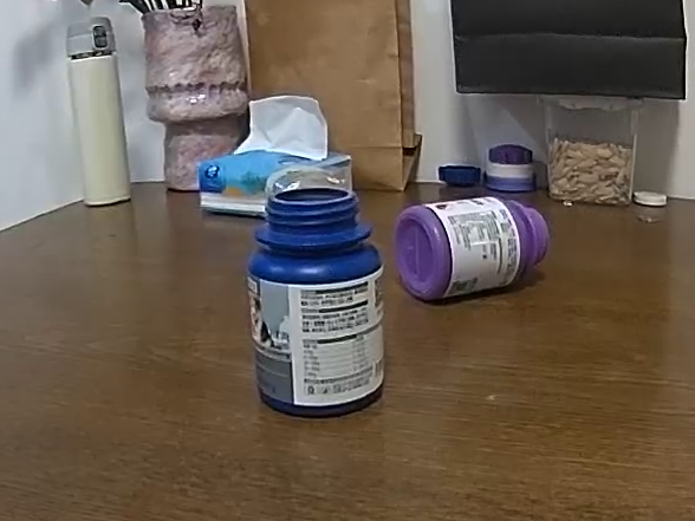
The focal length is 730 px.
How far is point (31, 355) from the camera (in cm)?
43.7
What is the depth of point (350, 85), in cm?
82.6
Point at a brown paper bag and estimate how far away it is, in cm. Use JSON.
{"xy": [327, 39], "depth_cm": 82.1}
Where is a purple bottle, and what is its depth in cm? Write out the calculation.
Pixel: (465, 247)
Endpoints: (466, 199), (476, 292)
Span in pixels = sqrt((476 - 466)^2 + (292 - 199)^2) = 94 px
Real span: about 6.0 cm
Depth = focal length * real span / span in pixels = 730 * 6.0 / 94 = 46.6 cm
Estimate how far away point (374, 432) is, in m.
0.319
